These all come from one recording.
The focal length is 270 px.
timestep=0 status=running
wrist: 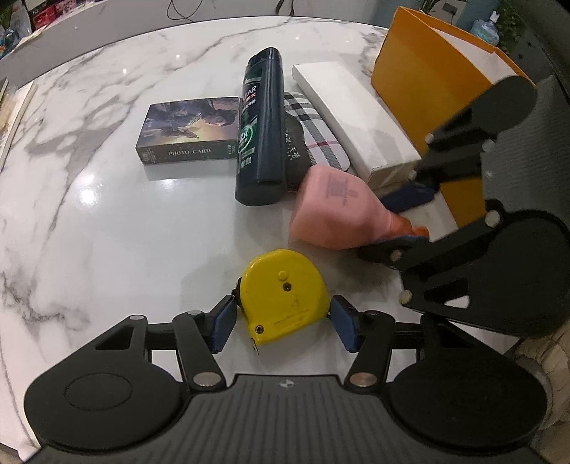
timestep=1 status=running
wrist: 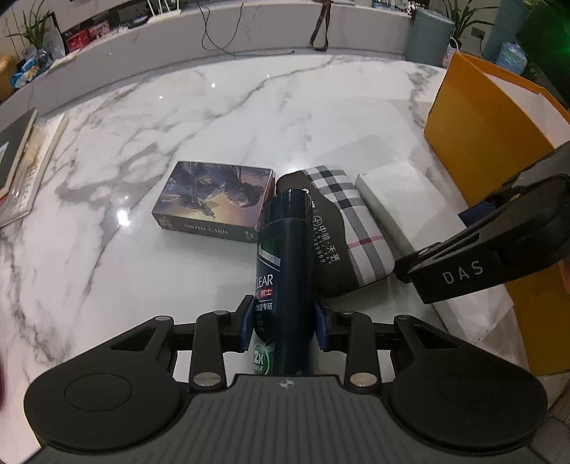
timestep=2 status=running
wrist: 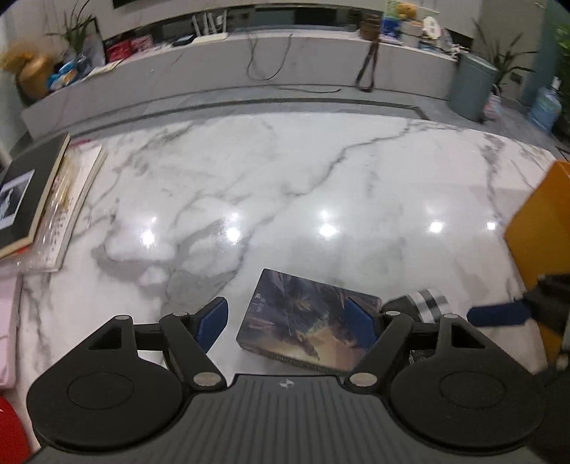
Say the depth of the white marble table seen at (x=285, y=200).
25.3 centimeters
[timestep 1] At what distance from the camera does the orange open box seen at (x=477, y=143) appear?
18.3 centimeters
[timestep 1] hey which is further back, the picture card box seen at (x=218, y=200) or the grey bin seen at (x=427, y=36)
the grey bin
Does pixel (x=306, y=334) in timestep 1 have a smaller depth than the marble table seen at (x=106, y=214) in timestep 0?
yes
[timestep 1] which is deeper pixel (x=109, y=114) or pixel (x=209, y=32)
pixel (x=209, y=32)
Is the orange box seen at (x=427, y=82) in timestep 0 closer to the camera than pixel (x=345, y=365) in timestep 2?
no
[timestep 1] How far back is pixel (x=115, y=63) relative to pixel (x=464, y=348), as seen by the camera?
98.9 centimeters
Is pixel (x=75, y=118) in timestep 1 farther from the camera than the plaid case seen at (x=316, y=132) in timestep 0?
yes
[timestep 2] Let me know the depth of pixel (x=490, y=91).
104.1 centimeters
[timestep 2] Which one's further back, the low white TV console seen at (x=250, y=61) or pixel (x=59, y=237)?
the low white TV console seen at (x=250, y=61)
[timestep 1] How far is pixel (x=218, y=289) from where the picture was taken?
17.7 centimeters
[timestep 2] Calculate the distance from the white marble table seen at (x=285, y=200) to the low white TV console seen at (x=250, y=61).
131.2 centimeters
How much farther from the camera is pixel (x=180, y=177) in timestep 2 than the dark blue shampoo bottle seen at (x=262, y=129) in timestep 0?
12.0 centimeters
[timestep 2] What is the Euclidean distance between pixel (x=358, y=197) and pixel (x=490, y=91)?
161.8 centimeters
